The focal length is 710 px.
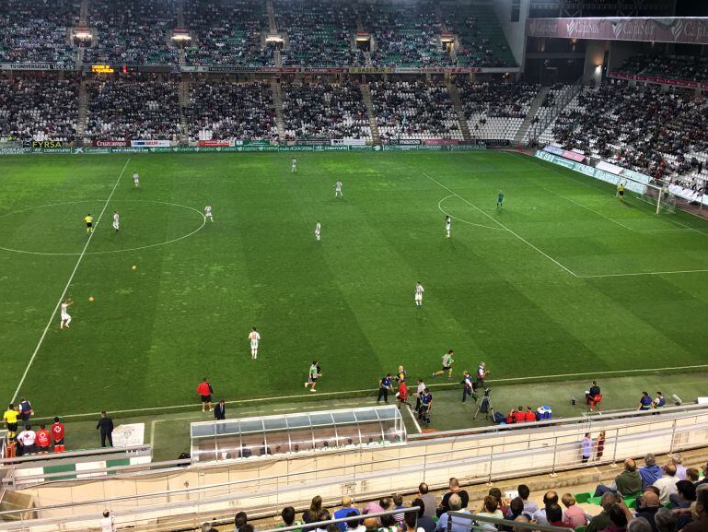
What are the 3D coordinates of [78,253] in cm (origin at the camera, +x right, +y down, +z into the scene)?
(-1373, -64, 3537)

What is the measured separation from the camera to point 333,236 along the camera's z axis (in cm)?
3947

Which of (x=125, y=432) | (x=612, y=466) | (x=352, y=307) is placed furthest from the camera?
(x=352, y=307)

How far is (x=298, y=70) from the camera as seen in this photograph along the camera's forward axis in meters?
76.6

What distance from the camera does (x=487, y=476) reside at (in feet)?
46.8

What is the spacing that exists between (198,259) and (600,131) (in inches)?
1686

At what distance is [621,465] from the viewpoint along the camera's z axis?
14.3 meters

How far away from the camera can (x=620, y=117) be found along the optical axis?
210ft

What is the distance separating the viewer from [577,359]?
1021 inches

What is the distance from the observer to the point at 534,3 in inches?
3123

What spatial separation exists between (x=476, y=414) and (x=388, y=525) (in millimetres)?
13269

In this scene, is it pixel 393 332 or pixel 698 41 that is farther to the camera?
pixel 698 41

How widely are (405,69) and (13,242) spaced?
52.7 meters

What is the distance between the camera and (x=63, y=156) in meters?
61.8

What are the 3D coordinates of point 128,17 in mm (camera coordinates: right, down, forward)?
(-25348, -27830, 79671)

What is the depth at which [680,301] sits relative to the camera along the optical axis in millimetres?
31213

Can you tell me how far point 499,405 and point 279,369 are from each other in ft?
24.8

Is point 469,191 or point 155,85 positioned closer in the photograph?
point 469,191

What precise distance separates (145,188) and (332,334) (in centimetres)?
2721

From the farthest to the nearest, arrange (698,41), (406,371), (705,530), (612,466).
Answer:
1. (698,41)
2. (406,371)
3. (612,466)
4. (705,530)

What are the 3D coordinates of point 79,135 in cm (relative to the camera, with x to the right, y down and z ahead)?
(-2549, -1214, 6586)

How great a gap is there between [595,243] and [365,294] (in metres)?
15.2

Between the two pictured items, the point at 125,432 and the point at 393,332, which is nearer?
the point at 125,432
